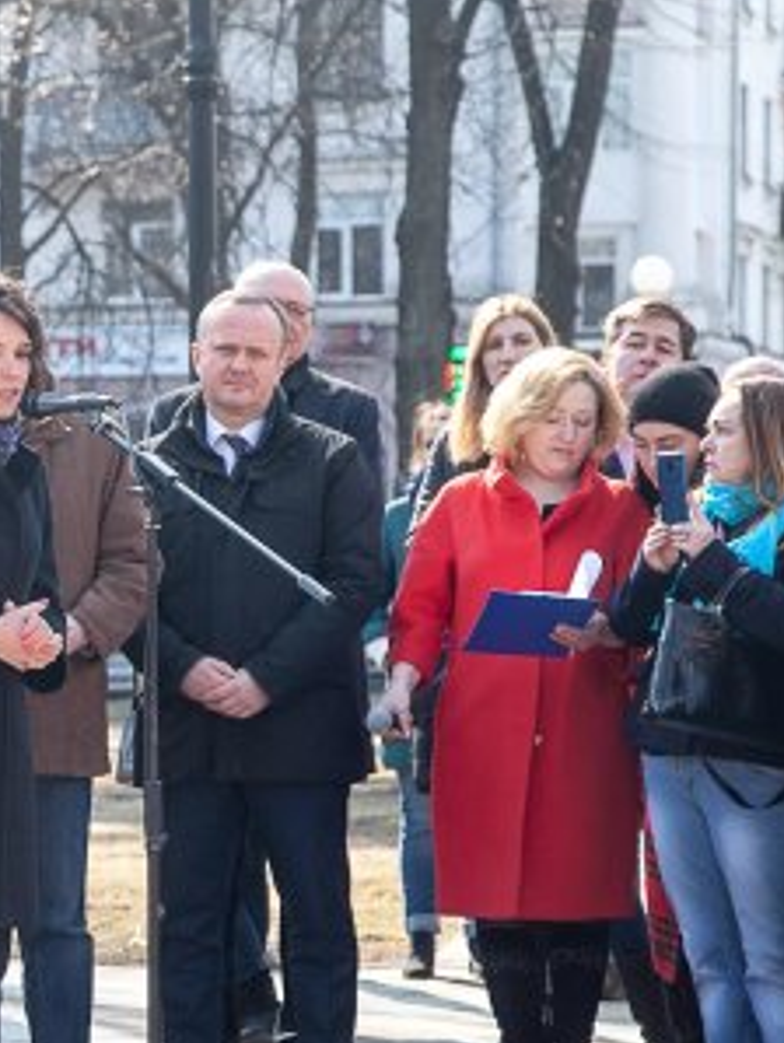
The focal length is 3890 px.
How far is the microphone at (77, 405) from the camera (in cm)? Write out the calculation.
Opposite edges: (24, 408), (119, 404)
True span parallel to the image plane ≈ 19.4 cm
Apparent span = √((119 − 24)² + (408 − 404)²) = 95 px
Depth = focal length × true span ÷ apparent span = 3890 × 19.4 ÷ 95 = 794.4 cm
